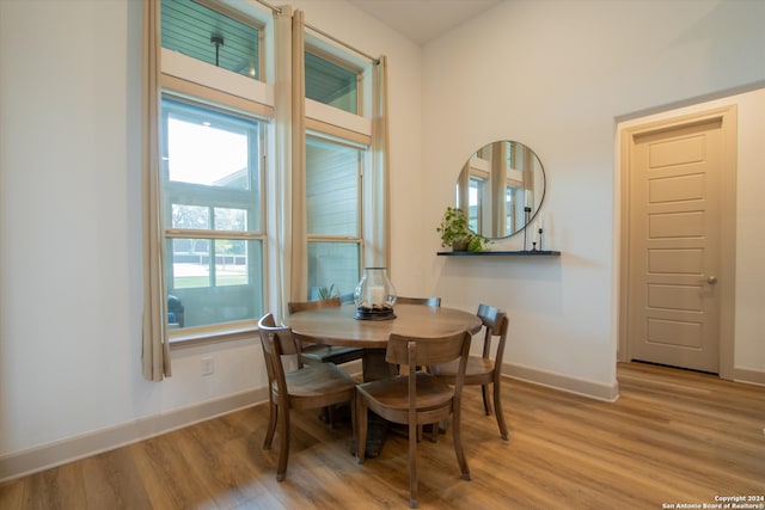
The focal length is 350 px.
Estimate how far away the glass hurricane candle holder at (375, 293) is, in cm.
235.5
